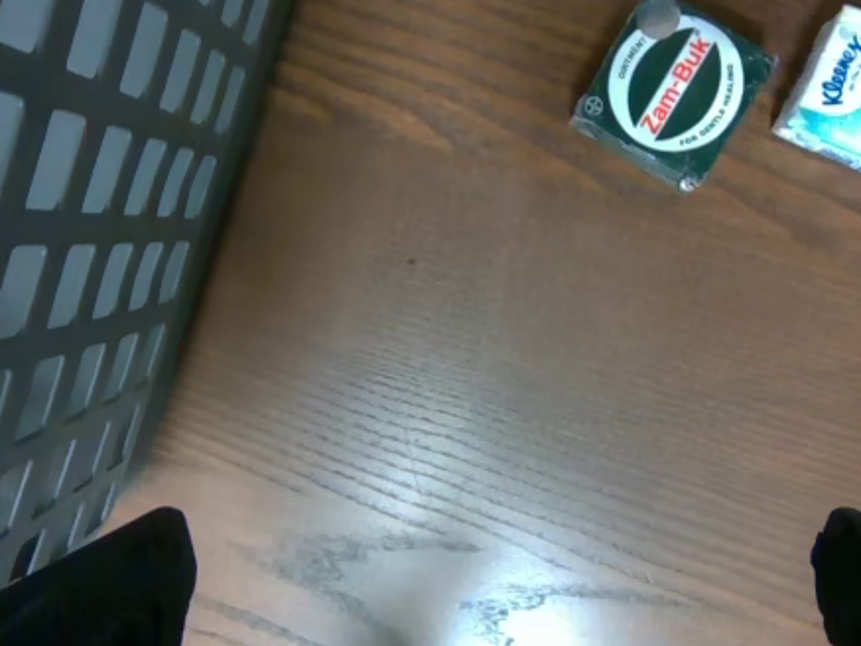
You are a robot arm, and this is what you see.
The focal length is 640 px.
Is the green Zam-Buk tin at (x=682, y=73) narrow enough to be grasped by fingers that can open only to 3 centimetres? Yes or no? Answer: no
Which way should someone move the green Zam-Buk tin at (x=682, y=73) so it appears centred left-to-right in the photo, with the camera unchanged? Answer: left
